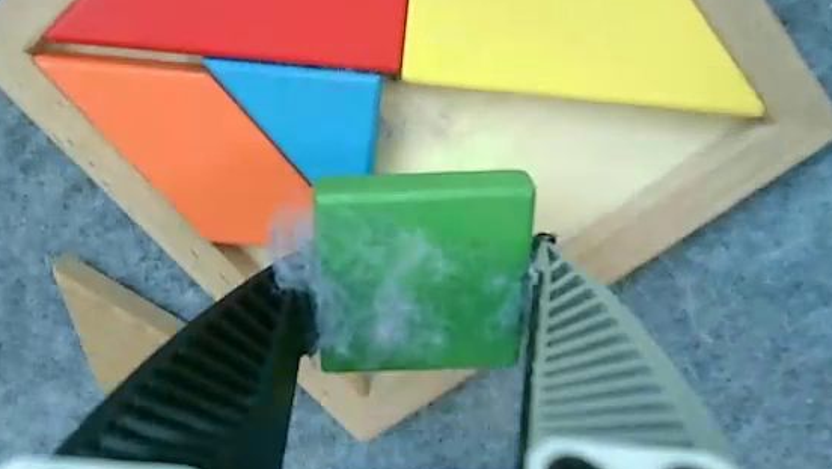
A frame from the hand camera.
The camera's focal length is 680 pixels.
### What width must the gripper clear to close on the green square at pixel (422, 309)?
Close to 3.5 centimetres.

